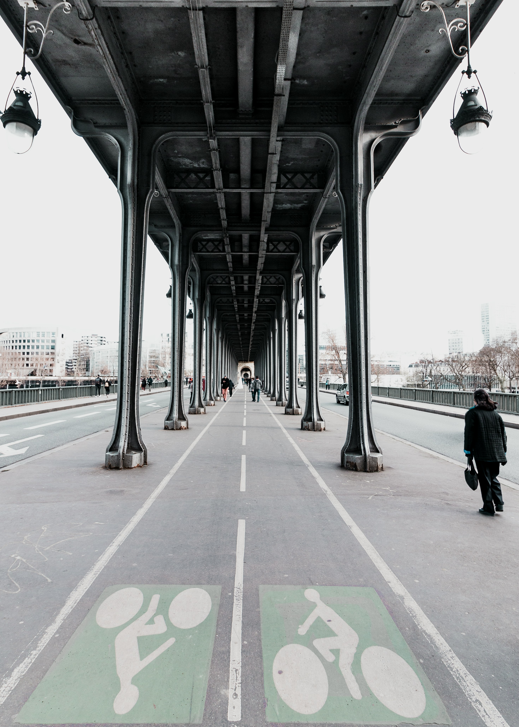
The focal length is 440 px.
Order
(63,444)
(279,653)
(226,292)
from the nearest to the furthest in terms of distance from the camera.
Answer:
(279,653) < (63,444) < (226,292)

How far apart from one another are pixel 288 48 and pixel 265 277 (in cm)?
2188

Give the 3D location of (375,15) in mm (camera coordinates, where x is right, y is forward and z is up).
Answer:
(2139, 8081, 6407)

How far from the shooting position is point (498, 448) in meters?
6.67

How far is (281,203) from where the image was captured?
60.2ft

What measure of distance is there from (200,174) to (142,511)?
12.1 metres

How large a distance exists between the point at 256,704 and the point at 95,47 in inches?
393

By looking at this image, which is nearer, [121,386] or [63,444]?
[121,386]

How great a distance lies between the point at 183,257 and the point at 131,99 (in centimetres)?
929

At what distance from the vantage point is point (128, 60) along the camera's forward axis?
9148mm

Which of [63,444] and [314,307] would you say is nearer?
[63,444]

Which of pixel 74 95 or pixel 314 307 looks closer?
pixel 74 95

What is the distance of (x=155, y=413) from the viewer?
25.7 m

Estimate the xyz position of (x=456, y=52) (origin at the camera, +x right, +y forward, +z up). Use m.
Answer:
(3.82, 8.58, 6.04)

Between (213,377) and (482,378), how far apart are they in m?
32.8

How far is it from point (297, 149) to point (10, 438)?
43.0ft

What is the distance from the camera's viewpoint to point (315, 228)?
62.2 ft

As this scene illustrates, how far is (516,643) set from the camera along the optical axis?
361cm

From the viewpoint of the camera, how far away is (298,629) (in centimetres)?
366

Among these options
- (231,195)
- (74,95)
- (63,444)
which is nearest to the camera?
(74,95)

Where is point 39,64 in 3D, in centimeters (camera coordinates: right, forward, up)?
(-451, 883, 613)

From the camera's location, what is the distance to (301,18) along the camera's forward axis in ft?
25.6

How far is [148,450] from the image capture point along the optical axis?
12695 millimetres
